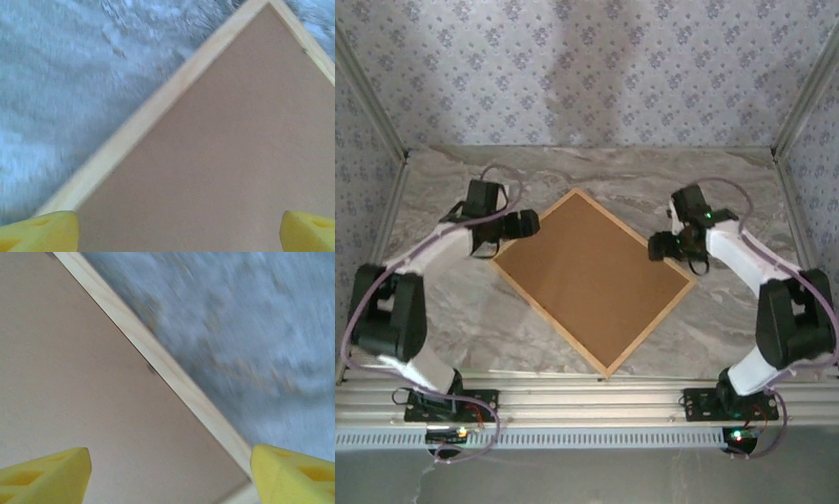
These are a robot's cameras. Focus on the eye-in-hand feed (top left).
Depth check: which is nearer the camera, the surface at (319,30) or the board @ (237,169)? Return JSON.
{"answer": "board @ (237,169)"}

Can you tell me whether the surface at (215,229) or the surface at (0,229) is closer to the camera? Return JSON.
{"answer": "surface at (0,229)"}

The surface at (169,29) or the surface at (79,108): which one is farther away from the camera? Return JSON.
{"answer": "surface at (169,29)"}

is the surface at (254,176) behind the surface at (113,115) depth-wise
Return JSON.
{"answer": true}

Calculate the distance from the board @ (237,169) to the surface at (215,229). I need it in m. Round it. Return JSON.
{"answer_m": 0.05}

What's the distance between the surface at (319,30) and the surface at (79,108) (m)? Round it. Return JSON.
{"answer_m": 0.27}

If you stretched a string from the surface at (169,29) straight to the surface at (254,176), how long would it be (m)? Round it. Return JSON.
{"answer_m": 0.15}

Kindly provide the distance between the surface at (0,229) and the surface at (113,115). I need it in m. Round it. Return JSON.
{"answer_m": 0.12}

